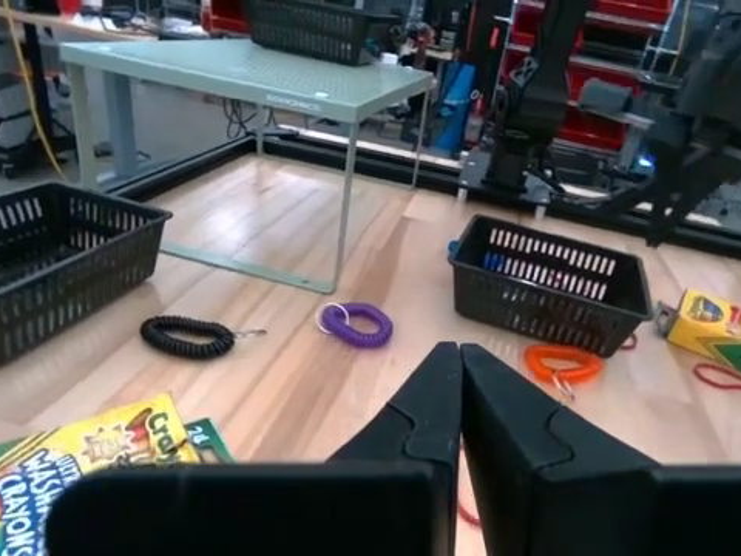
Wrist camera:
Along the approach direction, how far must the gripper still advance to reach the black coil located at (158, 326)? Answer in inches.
~8.1 inches.
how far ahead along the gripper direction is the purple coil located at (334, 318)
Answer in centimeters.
~24.8 centimeters.
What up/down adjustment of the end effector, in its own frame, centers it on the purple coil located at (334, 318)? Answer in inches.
Down by 3.9 inches.
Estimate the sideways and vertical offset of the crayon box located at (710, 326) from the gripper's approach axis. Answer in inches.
Right by 9.5 inches / down by 4.9 inches.
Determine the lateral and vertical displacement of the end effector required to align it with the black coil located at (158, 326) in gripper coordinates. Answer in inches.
Left by 7.2 inches / down by 3.4 inches.
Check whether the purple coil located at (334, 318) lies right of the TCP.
No.
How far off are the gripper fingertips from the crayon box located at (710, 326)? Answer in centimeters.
~39.7 centimeters.
